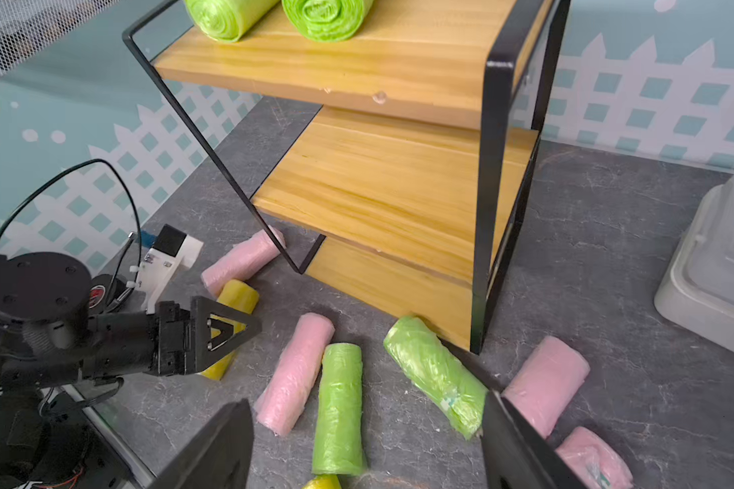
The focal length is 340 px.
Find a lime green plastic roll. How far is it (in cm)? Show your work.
Location: (337, 445)
Endpoints: (319, 409), (361, 409)
Apparent size = 361 − 319 = 42 px
Real size ≈ 5.0 cm
Depth = focal length × real size / apparent size = 340 × 5.0 / 42 = 40.5 cm
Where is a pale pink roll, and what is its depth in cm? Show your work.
Location: (281, 404)
Endpoints: (278, 364), (314, 382)
Apparent size = √((314 − 278)² + (382 − 364)²) = 40 px
Real size ≈ 5.1 cm
Depth = focal length × real size / apparent size = 340 × 5.1 / 40 = 43.3 cm
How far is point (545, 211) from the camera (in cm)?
52.9
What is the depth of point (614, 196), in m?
0.518
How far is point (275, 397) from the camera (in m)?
0.407
